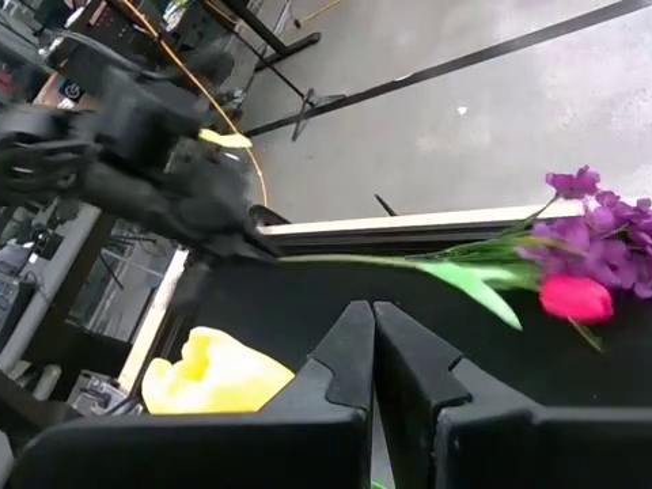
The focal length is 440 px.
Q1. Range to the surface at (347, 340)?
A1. Approximately 0.081 meters.

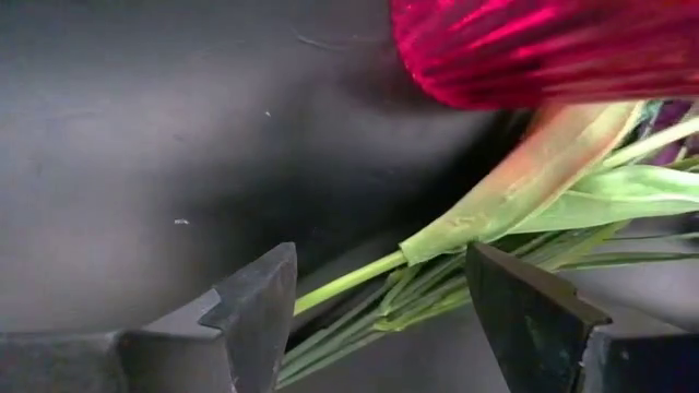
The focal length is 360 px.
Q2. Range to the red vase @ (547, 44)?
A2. Approximately 0.069 meters.

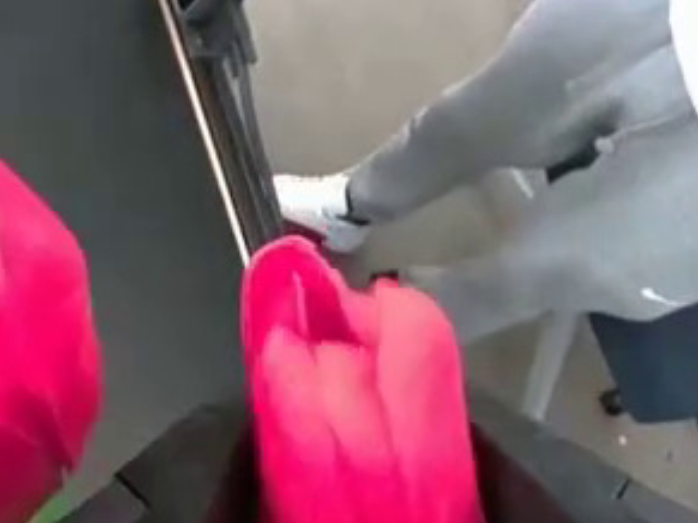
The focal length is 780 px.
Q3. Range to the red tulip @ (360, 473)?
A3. Approximately 0.081 meters.

